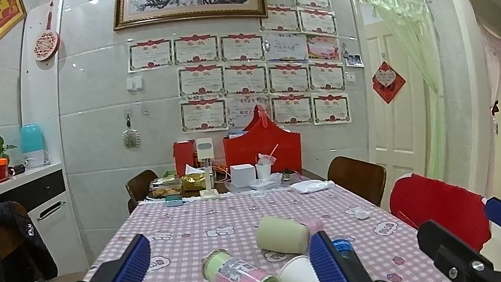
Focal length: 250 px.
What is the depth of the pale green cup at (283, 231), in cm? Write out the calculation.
True size ≈ 7.5 cm
Edges: (279, 253), (286, 219)
Size in the image = √((286 - 279)² + (253 - 219)²) = 35 px
Distance from the camera = focal length × true size / size in the image = 250 × 7.5 / 35 = 53.6 cm
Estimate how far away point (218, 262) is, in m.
0.414
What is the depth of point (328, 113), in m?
1.524
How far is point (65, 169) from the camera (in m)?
1.434
